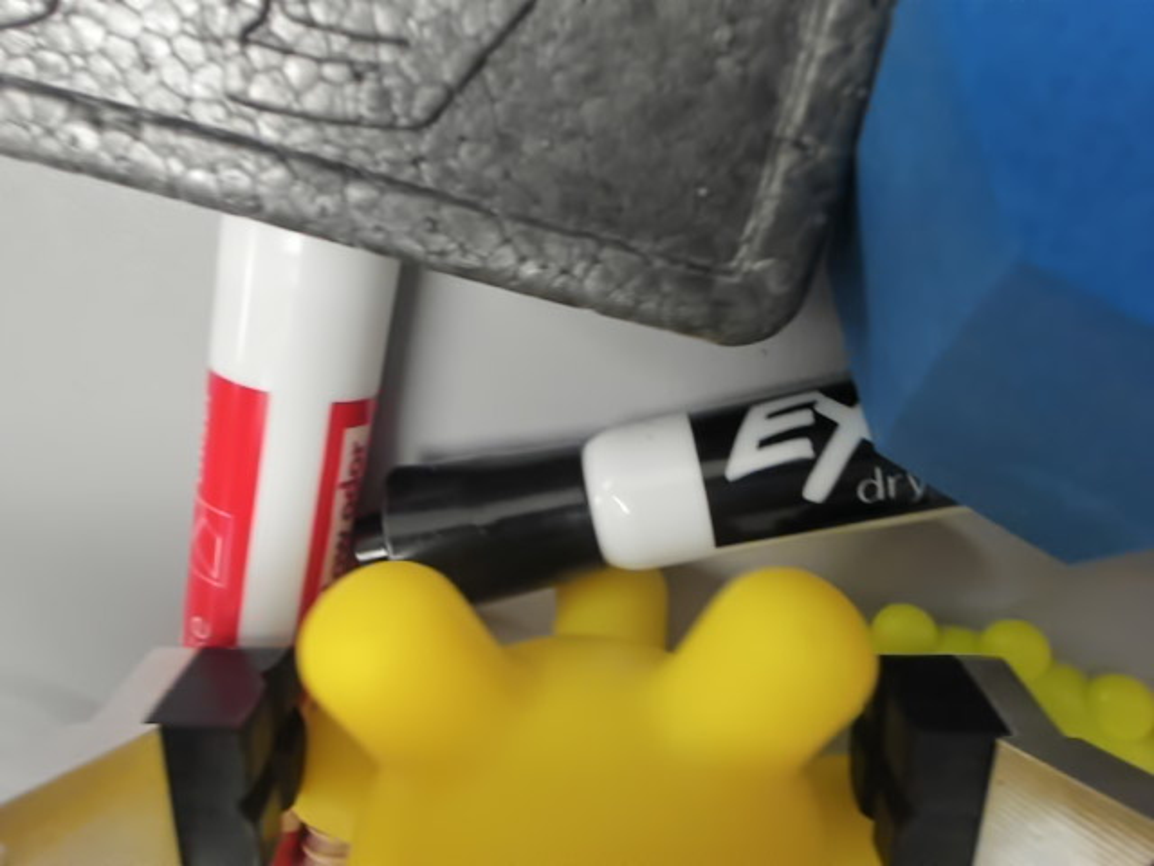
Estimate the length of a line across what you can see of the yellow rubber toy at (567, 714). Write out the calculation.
True size ~ 5.4 cm
Edges: (329, 714), (853, 714)
Size in the image = 853 - 329 = 524 px
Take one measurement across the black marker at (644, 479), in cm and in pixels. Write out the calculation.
True size ~ 1.6 cm
Edges: (634, 424), (662, 565)
Size in the image = sqrt((662 - 634)**2 + (565 - 424)**2) = 144 px
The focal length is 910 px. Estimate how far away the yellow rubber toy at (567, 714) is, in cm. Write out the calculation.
Depth = focal length * true size / size in the image = 910 * 5.4 / 524 = 9.4 cm
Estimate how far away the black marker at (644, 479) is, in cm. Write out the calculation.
Depth = focal length * true size / size in the image = 910 * 1.6 / 144 = 10.1 cm
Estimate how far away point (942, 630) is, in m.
0.11
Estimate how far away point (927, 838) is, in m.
0.10
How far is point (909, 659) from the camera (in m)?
0.11
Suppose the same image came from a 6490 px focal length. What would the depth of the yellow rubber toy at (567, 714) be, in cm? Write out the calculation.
Depth = focal length * true size / size in the image = 6490 * 5.4 / 524 = 66.9 cm
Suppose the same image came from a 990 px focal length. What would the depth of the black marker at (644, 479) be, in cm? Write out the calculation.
Depth = focal length * true size / size in the image = 990 * 1.6 / 144 = 11.0 cm
